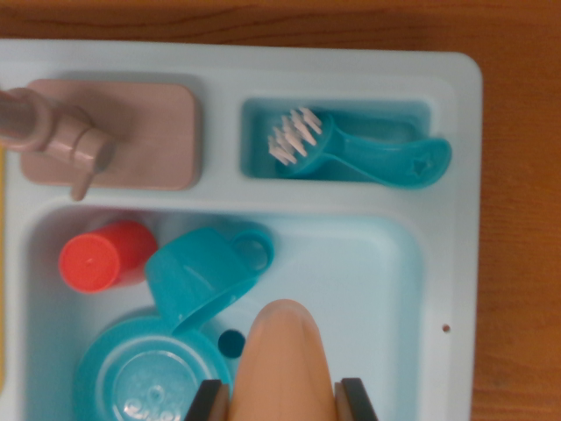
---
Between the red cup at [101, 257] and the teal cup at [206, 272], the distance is 5.4 centimeters.
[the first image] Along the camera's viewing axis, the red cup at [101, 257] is 27.6 centimeters out.
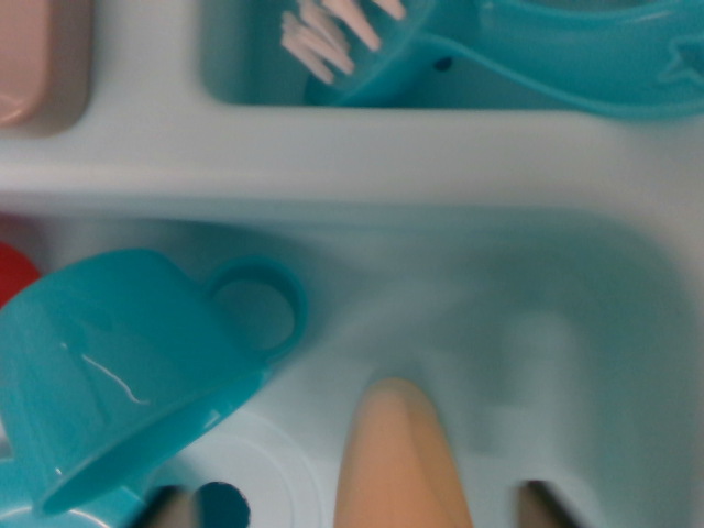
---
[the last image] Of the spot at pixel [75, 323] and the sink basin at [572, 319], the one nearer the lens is the spot at pixel [75, 323].
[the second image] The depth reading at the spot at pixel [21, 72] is 10.9 centimeters.
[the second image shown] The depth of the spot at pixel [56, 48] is 11.0 centimeters.
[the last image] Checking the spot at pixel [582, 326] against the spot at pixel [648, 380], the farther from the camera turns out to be the spot at pixel [582, 326].
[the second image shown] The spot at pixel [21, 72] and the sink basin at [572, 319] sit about 13.6 centimeters from each other.
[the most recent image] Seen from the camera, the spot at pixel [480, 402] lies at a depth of 18.2 centimeters.
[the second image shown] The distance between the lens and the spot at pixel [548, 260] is 17.3 centimeters.
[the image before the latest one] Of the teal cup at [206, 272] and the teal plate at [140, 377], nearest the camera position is the teal cup.
